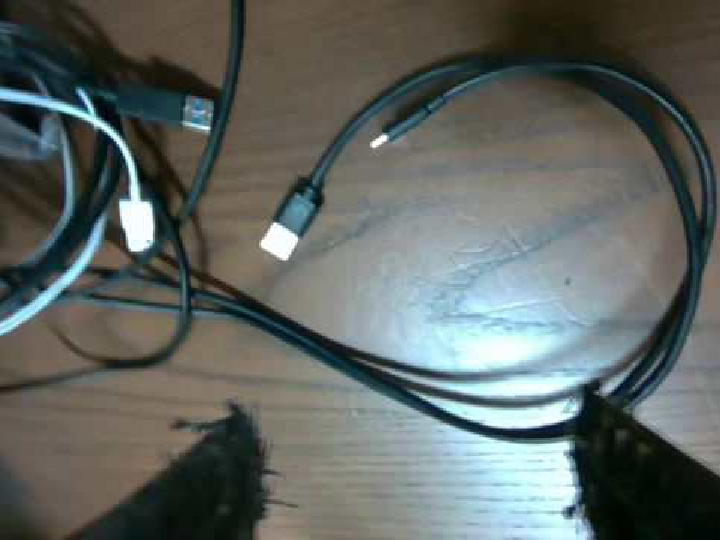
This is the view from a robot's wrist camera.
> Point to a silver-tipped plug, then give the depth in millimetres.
(288,231), 218 mm
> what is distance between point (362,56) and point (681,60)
approx. 115 mm
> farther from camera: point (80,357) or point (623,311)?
point (80,357)
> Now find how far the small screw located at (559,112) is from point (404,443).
no small screw in view
